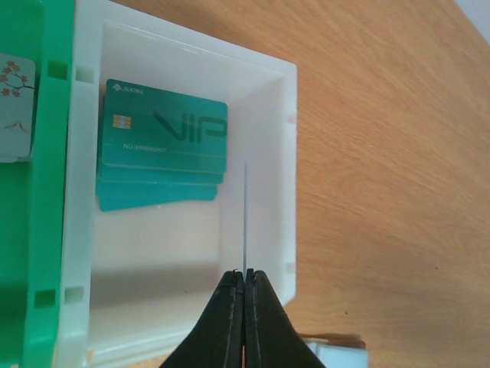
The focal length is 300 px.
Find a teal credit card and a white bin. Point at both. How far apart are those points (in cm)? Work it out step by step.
Teal credit card: at (155, 129), depth ≈ 19.8 cm
White bin: at (142, 271), depth ≈ 20.5 cm
Gap in the image plane ≈ 9.7 cm
Depth gap = 20.5 − 19.8 = 0.7 cm
Straight-line distance = √(gap in the image plane² + depth gap²) = √(9.7² + 0.7²) = 9.7 cm
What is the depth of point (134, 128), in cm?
19.1
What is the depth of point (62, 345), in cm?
11.6
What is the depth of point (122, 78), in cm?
18.5
